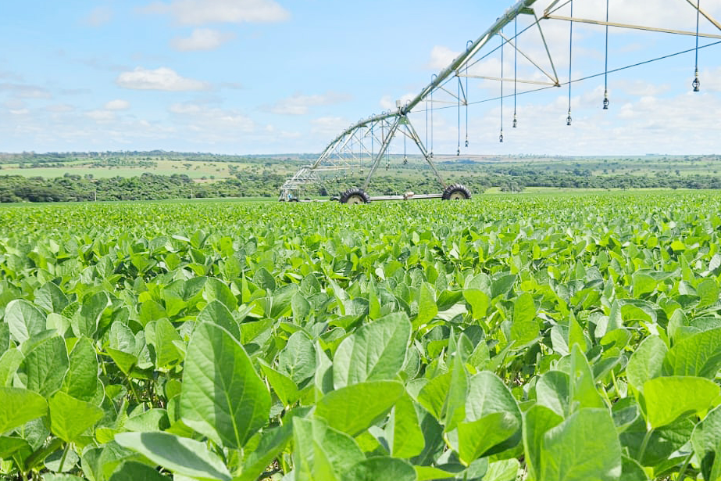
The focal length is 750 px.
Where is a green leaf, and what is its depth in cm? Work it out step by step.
Location: (223, 389)
Edges: (201, 323), (240, 448)
Size in the image = √((240 − 201)² + (448 − 323)²) = 131 px
True size ≈ 10.0 cm
Distance = focal length × true size / size in the image = 750 × 10.0 / 131 = 57.3 cm
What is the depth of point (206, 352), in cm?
57.2
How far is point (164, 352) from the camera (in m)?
0.711
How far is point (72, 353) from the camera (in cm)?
63.8
